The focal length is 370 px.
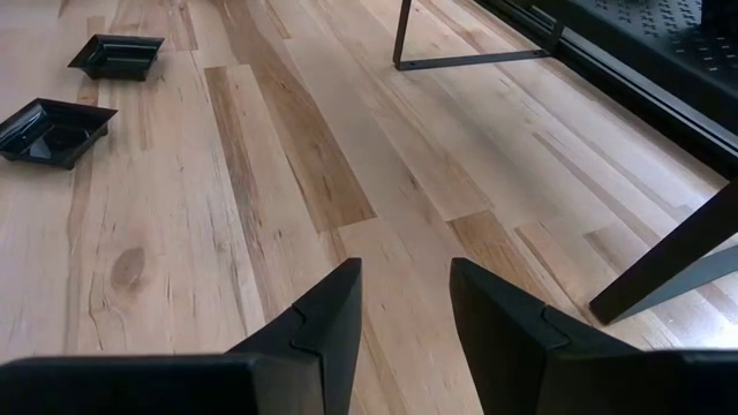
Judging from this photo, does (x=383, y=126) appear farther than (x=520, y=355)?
Yes

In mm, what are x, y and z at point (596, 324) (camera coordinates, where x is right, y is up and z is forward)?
(130, -68, 222)

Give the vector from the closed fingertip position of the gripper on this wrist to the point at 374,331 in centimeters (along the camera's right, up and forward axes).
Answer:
(-1.4, -4.7, 9.5)

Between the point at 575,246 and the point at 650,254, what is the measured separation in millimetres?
79

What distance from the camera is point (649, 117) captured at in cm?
38.5

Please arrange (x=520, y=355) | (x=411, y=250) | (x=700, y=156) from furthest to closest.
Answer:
1. (x=700, y=156)
2. (x=411, y=250)
3. (x=520, y=355)

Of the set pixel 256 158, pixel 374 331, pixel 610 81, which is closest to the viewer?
pixel 374 331

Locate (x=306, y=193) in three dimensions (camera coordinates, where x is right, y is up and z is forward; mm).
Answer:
(-52, 13, 267)

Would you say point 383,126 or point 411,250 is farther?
point 383,126

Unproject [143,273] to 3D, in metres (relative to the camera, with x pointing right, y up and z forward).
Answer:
(-0.134, -0.035, 0.211)

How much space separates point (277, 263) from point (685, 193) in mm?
338

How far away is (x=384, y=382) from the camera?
18.7 centimetres

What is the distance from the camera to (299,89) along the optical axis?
1.168 ft

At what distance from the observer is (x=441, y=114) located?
0.354 meters

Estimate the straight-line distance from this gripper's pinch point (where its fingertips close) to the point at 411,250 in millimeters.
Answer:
135

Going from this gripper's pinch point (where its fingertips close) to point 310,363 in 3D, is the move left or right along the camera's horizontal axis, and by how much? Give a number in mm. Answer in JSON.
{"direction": "left", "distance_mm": 21}

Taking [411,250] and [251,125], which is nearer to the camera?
[411,250]

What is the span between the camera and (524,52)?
0.468 meters

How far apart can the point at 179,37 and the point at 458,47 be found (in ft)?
1.044

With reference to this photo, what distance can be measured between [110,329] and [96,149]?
0.505 ft

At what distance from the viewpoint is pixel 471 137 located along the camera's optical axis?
13.20 inches

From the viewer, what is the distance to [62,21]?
39.5cm

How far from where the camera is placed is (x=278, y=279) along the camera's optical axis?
0.716 feet

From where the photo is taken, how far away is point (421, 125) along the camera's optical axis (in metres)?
0.339

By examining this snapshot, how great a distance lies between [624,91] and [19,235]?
0.535m

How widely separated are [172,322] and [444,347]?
14.5 centimetres

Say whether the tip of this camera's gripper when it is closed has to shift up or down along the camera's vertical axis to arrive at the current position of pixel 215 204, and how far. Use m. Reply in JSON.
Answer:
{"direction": "up", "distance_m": 0.023}
